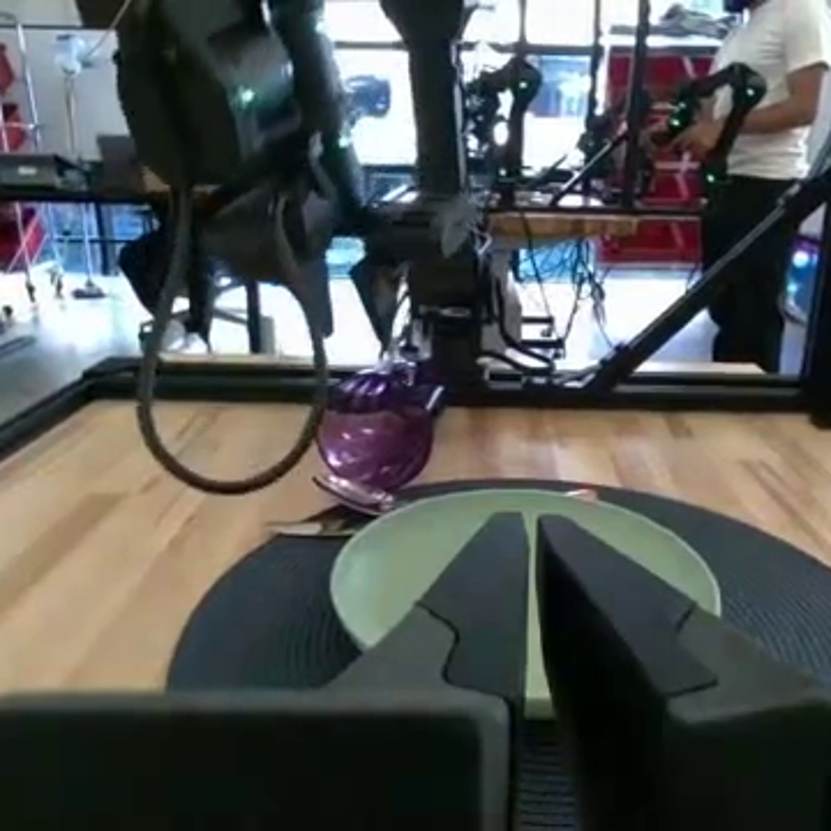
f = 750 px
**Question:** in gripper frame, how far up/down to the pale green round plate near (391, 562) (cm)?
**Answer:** Down: 17.0 cm.

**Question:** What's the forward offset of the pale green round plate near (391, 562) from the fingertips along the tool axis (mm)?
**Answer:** 287 mm.

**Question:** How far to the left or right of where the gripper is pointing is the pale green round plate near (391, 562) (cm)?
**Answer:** Left: 5.9 cm.

